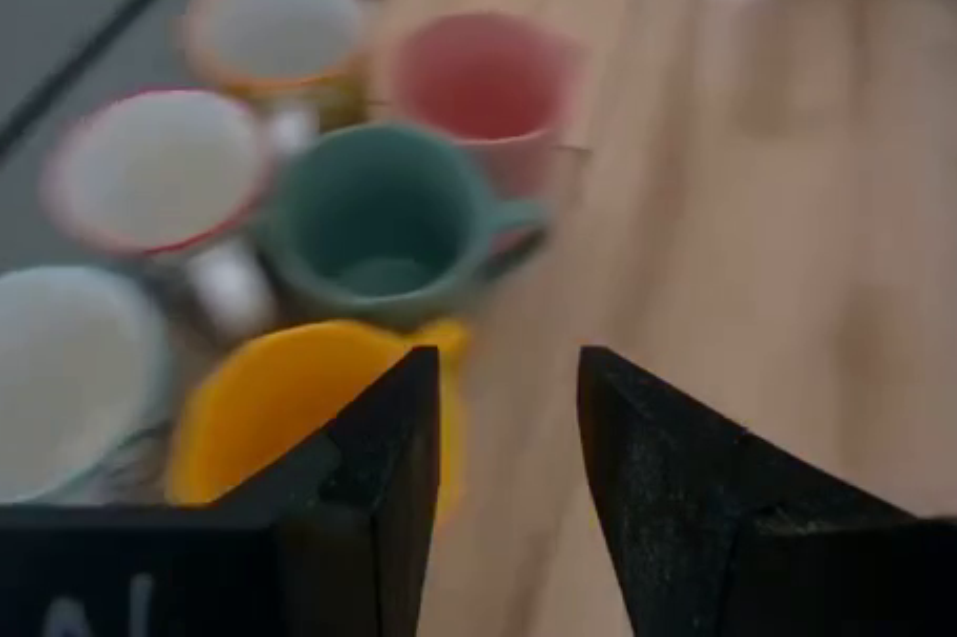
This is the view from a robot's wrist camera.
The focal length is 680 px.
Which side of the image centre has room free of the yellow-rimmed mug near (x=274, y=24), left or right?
right
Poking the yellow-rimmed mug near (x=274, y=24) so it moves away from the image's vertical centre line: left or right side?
right
